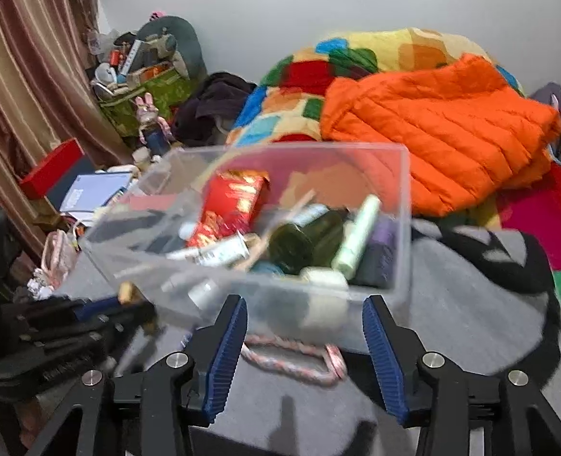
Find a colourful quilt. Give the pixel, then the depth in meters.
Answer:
[549,219], 0.343 meters

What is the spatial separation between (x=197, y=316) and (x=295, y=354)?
8.6 cm

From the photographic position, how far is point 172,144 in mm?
1219

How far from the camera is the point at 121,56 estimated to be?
1551 millimetres

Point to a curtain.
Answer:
[5, 80]

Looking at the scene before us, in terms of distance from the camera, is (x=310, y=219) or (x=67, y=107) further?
(x=67, y=107)

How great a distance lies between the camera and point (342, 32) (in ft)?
4.49

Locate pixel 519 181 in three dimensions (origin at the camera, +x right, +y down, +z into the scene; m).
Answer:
(0.403, -0.081, 0.381)

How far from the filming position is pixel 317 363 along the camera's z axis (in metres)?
0.18

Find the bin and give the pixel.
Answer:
(400,209)

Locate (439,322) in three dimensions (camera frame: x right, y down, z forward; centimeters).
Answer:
(11.3, 6.8, 18.4)

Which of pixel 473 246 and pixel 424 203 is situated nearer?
pixel 473 246

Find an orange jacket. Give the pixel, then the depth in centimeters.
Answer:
[443,137], 40.2 centimeters

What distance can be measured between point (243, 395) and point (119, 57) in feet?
7.10

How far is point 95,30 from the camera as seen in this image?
1.46 m

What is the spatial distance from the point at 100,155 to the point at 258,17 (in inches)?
51.06

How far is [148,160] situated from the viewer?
3.508 feet

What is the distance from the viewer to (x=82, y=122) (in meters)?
1.47

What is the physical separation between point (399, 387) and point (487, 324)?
155mm

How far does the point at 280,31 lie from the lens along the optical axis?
1451 millimetres

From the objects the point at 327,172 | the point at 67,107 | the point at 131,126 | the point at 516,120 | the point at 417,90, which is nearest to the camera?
the point at 327,172
